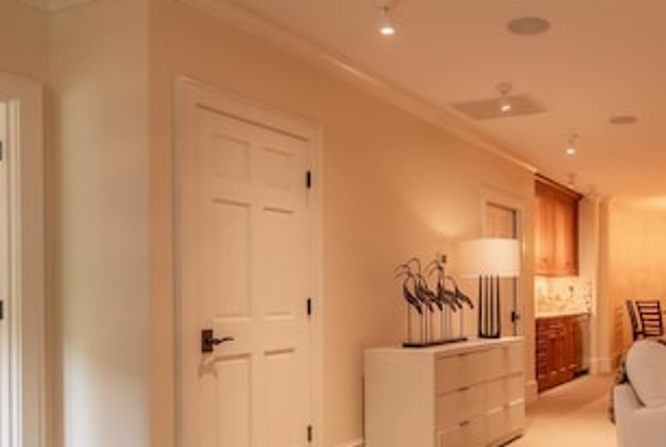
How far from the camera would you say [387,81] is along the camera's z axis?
4.83 m

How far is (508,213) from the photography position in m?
6.86

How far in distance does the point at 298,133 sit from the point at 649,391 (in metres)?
2.43

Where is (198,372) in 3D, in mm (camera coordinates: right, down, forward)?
(-630, 729, 3466)

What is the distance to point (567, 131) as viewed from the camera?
593 cm

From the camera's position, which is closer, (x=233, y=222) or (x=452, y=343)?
(x=233, y=222)

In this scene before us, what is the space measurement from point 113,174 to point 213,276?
64 centimetres

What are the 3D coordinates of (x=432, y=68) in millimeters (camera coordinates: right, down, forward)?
(661, -986, 4532)

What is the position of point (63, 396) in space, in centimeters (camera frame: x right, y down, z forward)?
(-127, 85, 359)

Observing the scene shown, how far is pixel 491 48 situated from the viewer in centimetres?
413

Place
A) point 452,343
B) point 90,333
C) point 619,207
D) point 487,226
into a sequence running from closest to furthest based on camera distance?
1. point 90,333
2. point 452,343
3. point 487,226
4. point 619,207

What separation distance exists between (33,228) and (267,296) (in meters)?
1.12

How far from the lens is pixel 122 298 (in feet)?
11.1

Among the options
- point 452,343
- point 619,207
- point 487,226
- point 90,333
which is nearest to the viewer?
point 90,333

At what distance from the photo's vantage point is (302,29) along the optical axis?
4058mm

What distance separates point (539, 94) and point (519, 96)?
145 millimetres

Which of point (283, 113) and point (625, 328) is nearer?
point (283, 113)

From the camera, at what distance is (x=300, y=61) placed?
4253mm

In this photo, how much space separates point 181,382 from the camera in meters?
3.38

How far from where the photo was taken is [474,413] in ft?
15.2

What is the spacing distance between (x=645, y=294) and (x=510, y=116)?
7609 mm

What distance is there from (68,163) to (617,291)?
932 centimetres

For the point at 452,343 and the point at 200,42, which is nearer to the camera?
the point at 200,42
